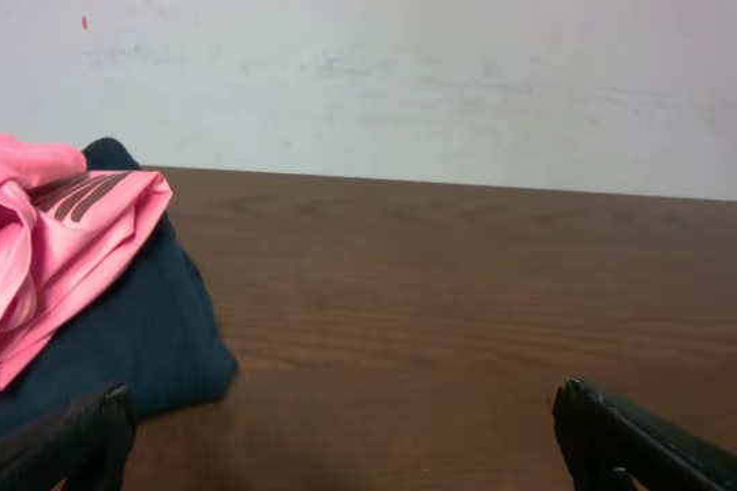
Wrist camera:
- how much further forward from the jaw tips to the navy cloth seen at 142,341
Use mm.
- 131 millimetres
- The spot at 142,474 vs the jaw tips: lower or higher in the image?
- lower
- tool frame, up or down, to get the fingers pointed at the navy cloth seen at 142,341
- down
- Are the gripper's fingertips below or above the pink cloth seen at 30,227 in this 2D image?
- below
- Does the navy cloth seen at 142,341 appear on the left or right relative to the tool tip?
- left
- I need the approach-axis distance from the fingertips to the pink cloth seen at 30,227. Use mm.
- 129 millimetres
